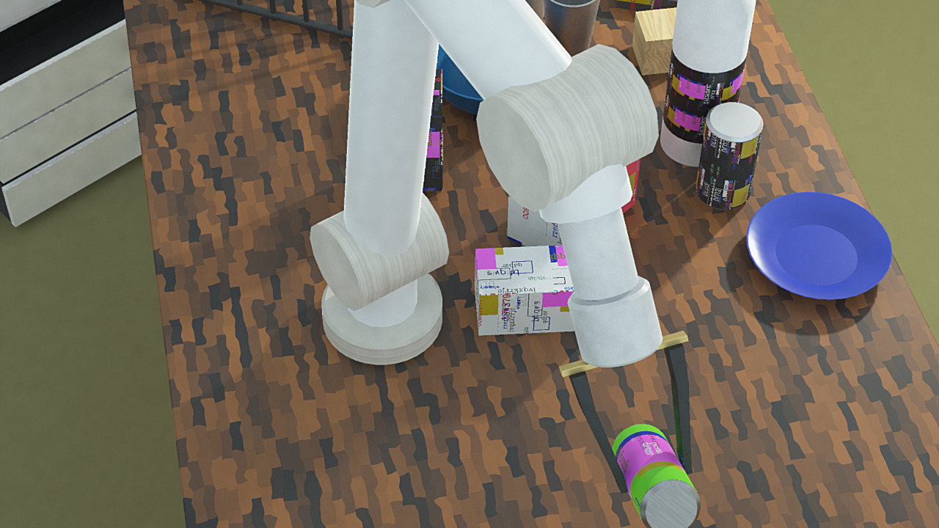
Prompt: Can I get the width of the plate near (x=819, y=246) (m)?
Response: 0.17

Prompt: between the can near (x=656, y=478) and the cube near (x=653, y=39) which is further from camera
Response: cube

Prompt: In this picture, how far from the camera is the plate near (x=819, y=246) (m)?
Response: 2.02

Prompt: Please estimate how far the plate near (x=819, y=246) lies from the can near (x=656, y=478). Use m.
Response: 0.64

